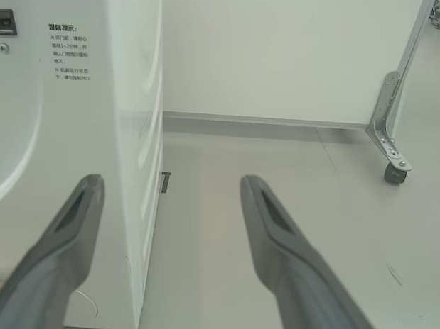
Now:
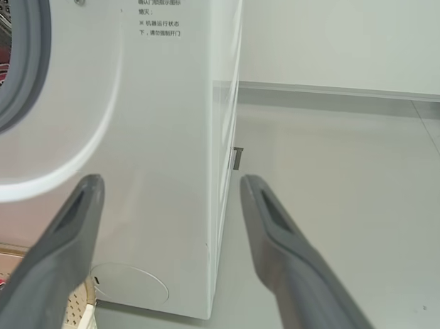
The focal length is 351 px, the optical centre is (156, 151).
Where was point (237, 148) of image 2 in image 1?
[164, 172]
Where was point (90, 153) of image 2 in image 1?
[16, 180]
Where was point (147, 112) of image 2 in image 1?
[66, 142]
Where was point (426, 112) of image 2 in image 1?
[326, 136]
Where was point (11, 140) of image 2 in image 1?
out of view
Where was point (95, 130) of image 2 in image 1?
[21, 159]
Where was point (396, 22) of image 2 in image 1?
[294, 60]
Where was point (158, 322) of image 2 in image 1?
out of view
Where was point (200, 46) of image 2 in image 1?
[107, 89]
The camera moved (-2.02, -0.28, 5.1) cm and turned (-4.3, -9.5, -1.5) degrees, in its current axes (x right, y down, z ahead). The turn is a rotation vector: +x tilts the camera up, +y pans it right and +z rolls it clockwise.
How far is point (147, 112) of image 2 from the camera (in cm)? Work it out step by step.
Match in image 1: (66, 142)
Lens distortion: small
Without the rotation = (66, 142) rotated by (4.3, 9.5, 1.5) degrees = (126, 115)
Shift in x = 126 − 147 = -21 px
Pixels from centre = 126 − 156 = -30 px
Depth = (focal length × move right − pixels from centre × move ahead) ÷ shift = (351 × (-2.02) − (-30) × 5.1) ÷ (-21) = (-709.02 − (-153)) ÷ (-21) = -556.02 ÷ (-21) = 26.5 cm
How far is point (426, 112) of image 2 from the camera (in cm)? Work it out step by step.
Match in image 1: (326, 136)
Lens distortion: too large to triangulate
Depth ≈ 84.0 cm
